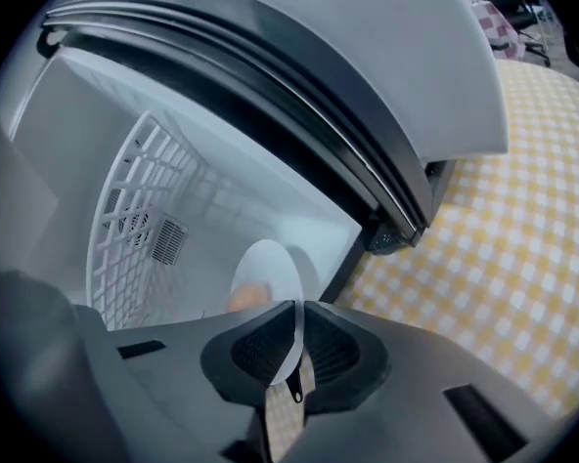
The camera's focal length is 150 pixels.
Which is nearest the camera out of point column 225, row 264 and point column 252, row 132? Point column 252, row 132 is in front.
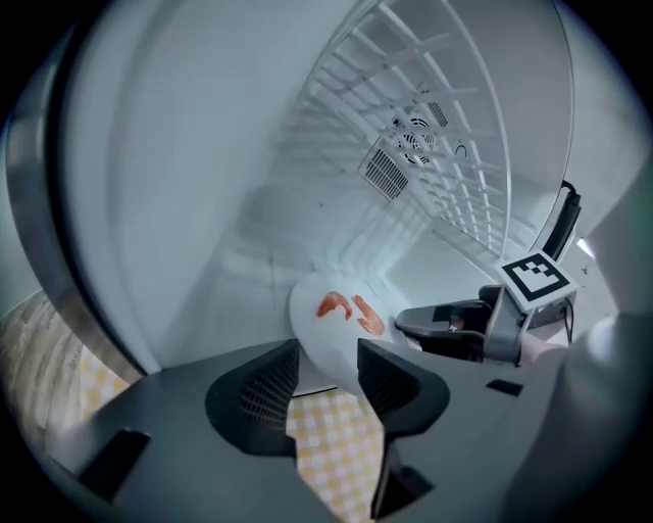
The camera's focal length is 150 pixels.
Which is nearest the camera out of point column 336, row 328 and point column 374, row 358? Point column 374, row 358 is in front.
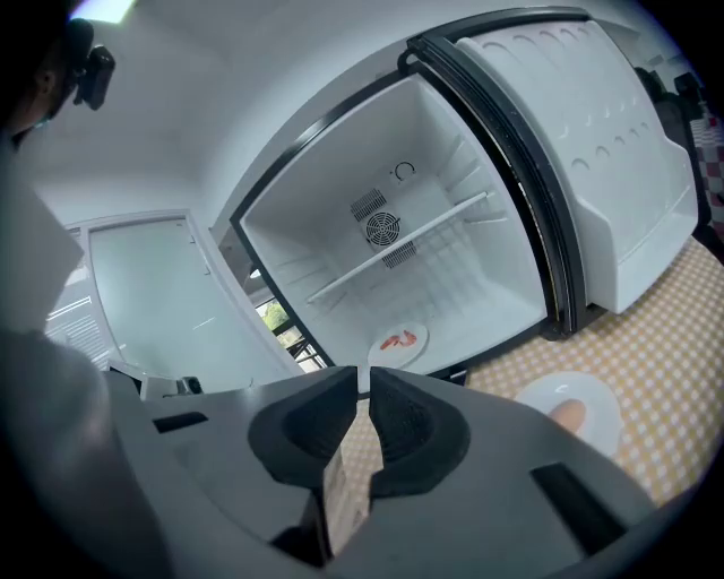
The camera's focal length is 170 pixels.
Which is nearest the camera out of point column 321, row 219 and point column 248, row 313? Point column 321, row 219 is in front.
